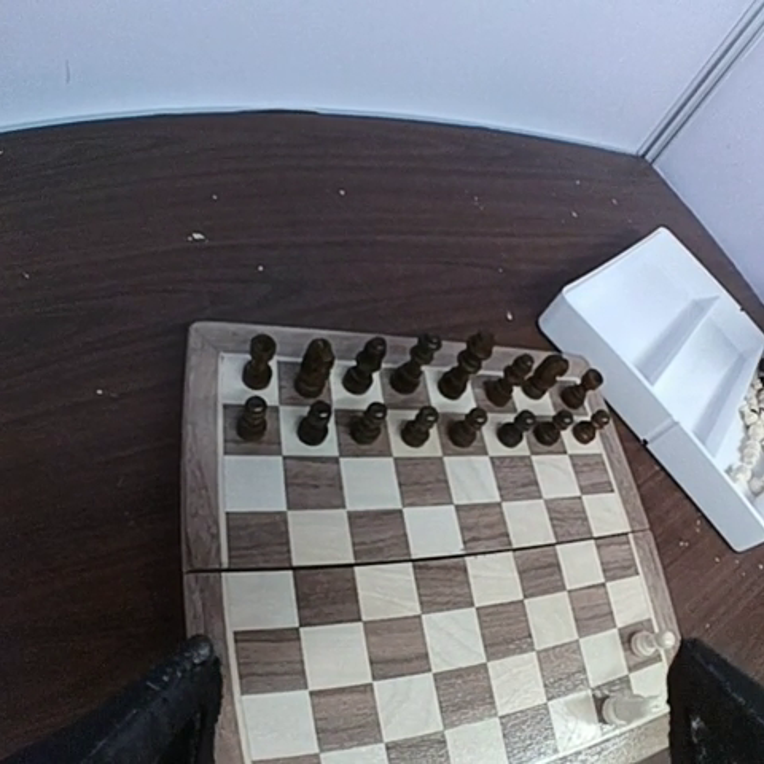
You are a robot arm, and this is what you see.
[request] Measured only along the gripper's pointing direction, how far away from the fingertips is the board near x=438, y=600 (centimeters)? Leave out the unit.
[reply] 13.0
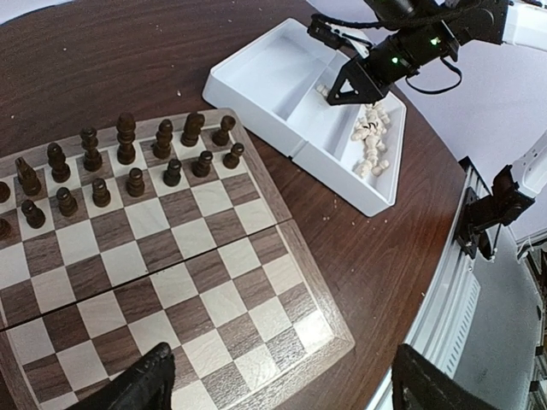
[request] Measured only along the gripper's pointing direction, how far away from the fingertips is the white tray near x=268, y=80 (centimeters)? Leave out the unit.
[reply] 36.9
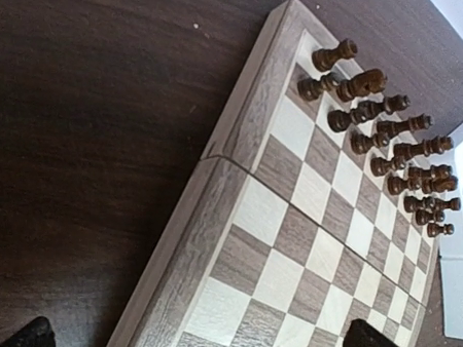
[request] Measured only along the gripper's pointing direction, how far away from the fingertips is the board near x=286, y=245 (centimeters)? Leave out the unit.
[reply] 9.2
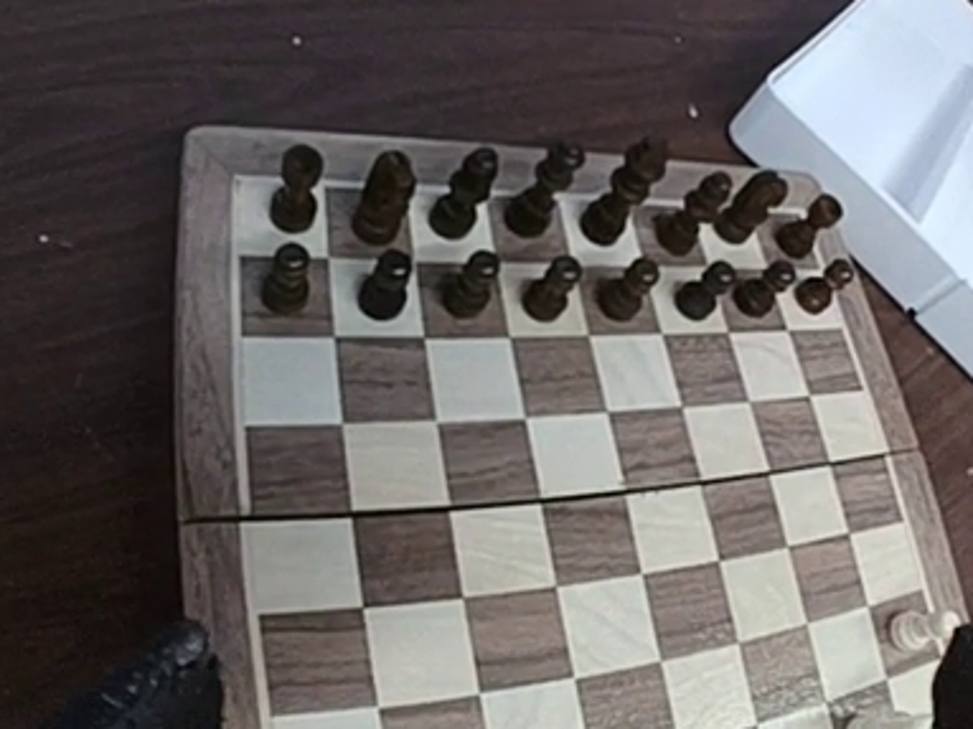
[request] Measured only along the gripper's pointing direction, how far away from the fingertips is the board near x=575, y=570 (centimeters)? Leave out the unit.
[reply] 12.9
